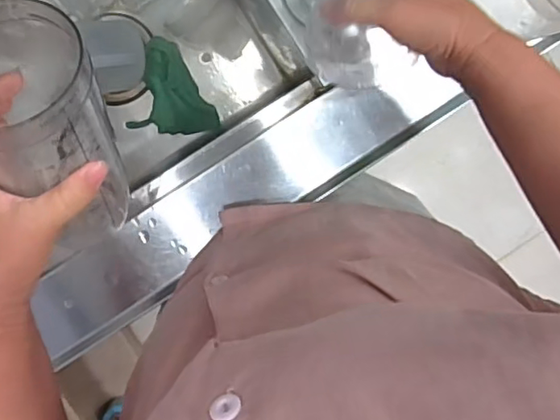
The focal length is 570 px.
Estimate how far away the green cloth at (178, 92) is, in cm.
70.7
